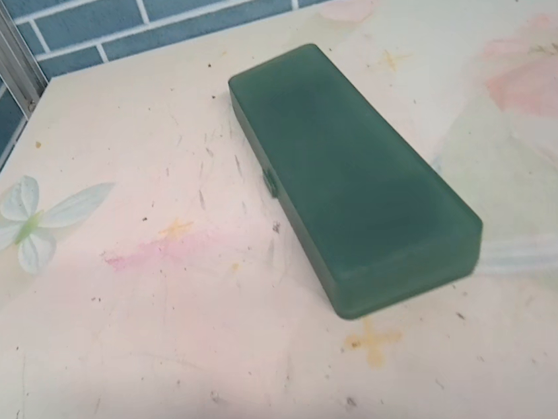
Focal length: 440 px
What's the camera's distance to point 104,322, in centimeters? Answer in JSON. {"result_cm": 23.4}
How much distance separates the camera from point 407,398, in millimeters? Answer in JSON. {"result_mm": 186}
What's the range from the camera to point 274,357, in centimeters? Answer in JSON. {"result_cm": 20.6}
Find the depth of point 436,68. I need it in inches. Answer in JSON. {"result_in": 13.0}
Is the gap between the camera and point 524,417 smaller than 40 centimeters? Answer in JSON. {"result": true}
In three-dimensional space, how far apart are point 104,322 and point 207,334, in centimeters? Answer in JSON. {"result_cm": 6.4}
